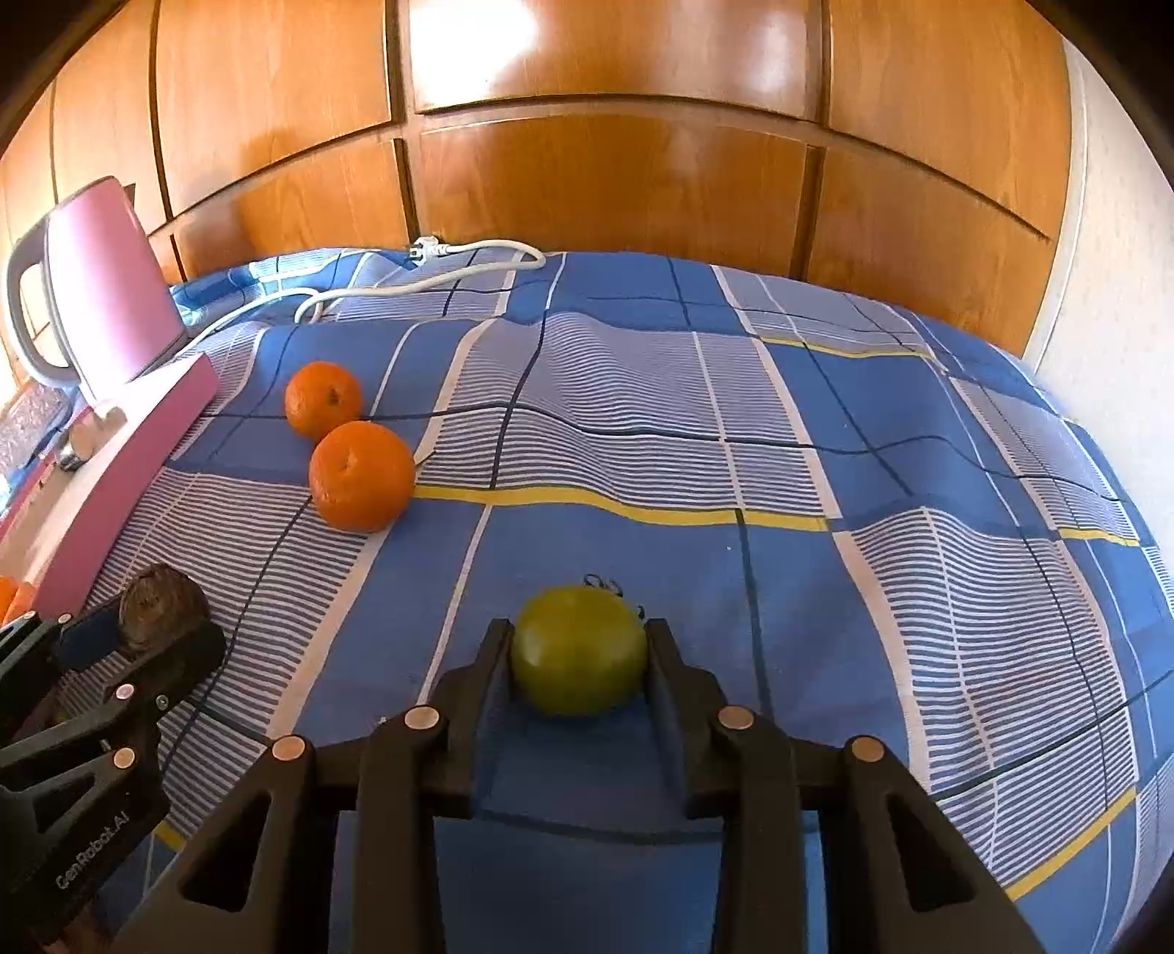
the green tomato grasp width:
3.2 cm
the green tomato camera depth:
9.8 cm
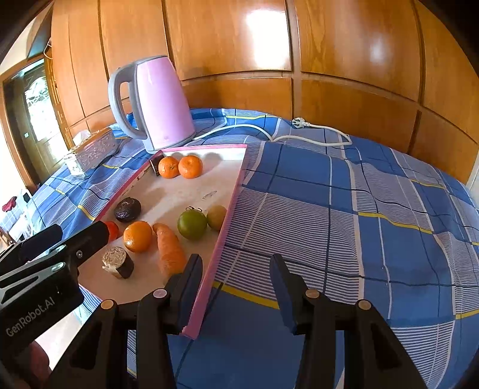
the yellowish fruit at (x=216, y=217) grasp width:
2.0 cm
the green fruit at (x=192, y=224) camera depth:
19.0 cm
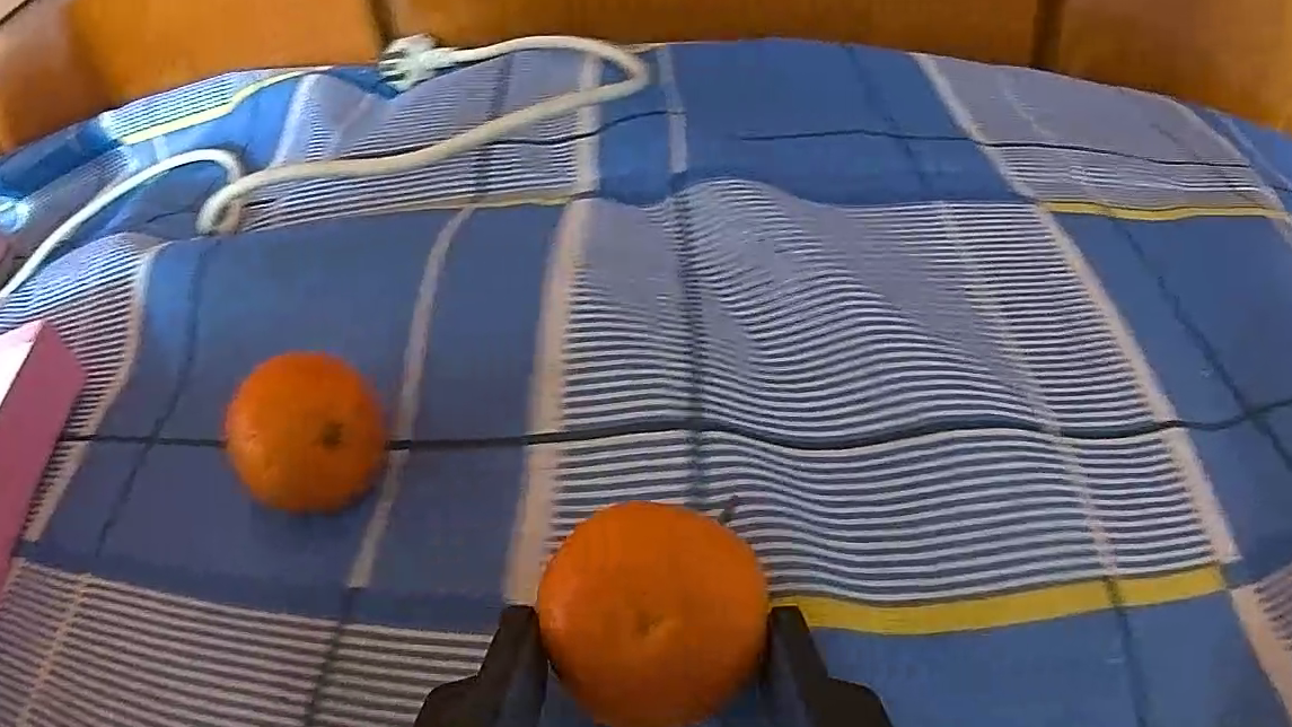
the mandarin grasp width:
3.7 cm
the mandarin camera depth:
10.1 cm
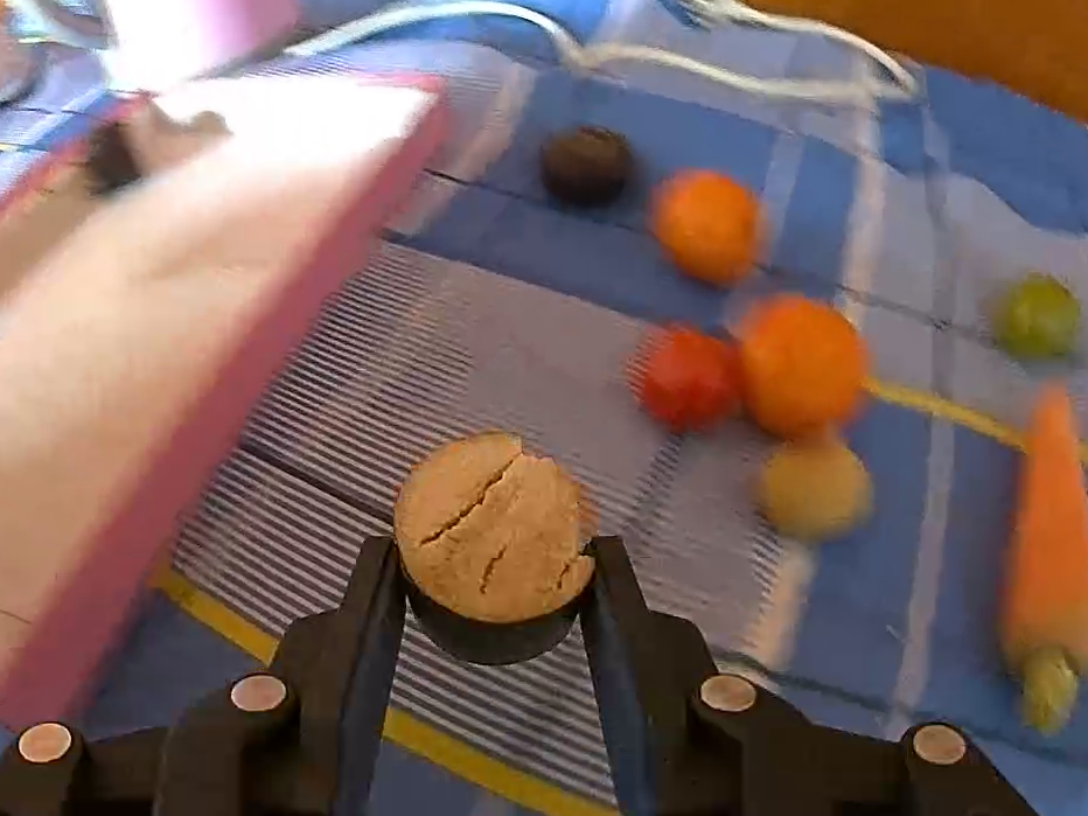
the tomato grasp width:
3.0 cm
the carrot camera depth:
13.9 cm
